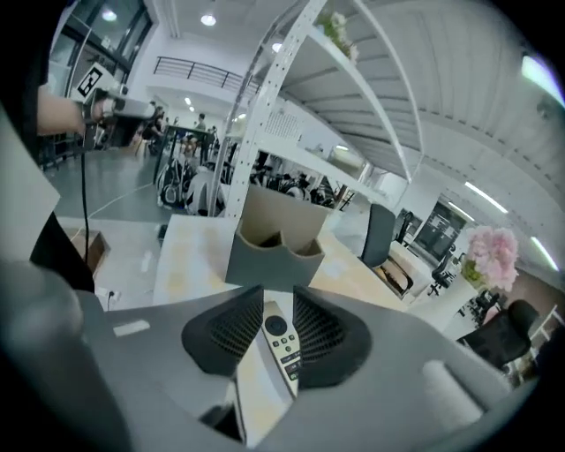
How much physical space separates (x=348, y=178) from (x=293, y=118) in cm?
45.5

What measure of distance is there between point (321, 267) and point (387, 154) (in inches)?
51.46

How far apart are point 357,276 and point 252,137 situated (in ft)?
1.753

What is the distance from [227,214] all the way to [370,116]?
0.966 metres

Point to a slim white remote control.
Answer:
[282, 346]

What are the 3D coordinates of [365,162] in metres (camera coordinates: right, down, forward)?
(0.840, -0.567, 1.096)

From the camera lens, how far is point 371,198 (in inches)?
34.87

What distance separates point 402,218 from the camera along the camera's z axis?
12.521 feet

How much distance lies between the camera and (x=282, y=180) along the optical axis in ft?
6.527

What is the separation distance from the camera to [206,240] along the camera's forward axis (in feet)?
0.967

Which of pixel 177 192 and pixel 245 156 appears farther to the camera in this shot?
pixel 177 192

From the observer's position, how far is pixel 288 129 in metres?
0.677

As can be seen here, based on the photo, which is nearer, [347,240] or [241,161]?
[241,161]

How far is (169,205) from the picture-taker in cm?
105.0

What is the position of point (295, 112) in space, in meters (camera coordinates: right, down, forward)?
(0.092, -0.610, 0.624)

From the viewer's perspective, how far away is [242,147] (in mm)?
353

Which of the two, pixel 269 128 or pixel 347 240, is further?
pixel 347 240

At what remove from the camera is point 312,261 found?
231mm
